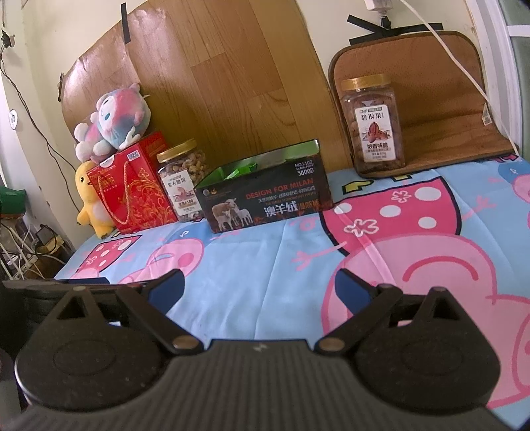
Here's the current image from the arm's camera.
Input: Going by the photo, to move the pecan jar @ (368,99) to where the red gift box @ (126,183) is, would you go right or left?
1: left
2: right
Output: 1
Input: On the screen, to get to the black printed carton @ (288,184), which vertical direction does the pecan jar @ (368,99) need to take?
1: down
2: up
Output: 1
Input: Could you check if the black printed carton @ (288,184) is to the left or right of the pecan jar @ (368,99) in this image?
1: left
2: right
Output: 1
